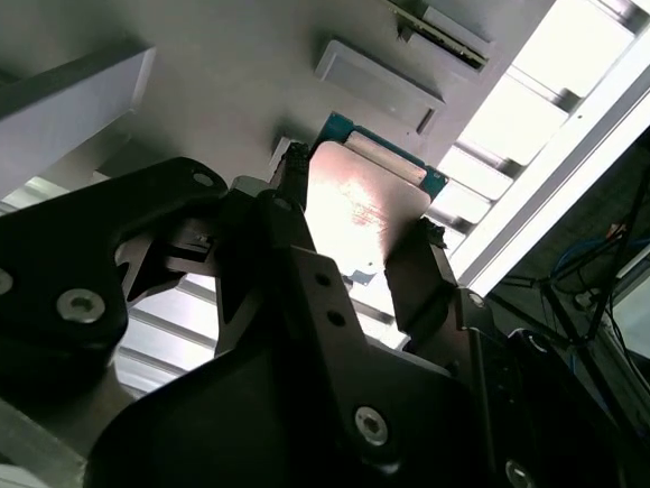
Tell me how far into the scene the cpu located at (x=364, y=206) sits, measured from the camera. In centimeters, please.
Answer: about 14.6 centimetres
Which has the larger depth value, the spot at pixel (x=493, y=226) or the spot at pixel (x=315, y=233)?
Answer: the spot at pixel (x=493, y=226)
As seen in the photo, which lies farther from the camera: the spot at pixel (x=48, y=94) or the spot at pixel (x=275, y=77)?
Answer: the spot at pixel (x=275, y=77)
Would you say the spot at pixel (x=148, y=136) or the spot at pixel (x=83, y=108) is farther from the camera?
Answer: the spot at pixel (x=148, y=136)
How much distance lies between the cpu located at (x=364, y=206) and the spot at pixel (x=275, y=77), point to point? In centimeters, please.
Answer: about 9.0 centimetres
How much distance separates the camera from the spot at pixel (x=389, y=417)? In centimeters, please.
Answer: about 6.7 centimetres
